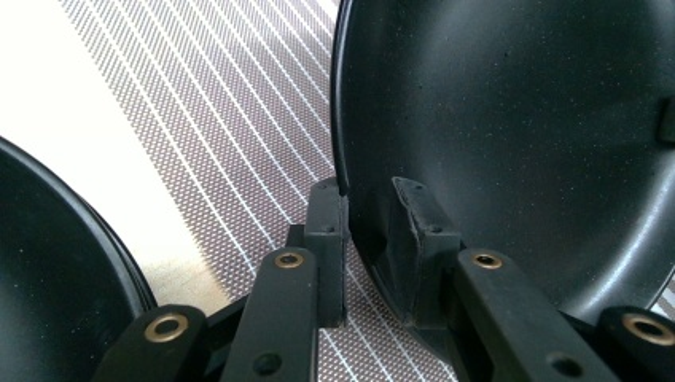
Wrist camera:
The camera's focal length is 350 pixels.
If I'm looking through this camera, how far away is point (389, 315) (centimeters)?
I'd estimate 15.6 cm.
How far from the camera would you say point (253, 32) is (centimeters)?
Roughly 20.8 cm from the viewpoint.
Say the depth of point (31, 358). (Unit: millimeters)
It's roughly 93 mm from the lens.
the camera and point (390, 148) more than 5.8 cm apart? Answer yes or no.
yes
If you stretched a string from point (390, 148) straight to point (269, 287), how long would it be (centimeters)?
approx 7.0 cm
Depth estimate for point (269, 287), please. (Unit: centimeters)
Roughly 6.2 cm.
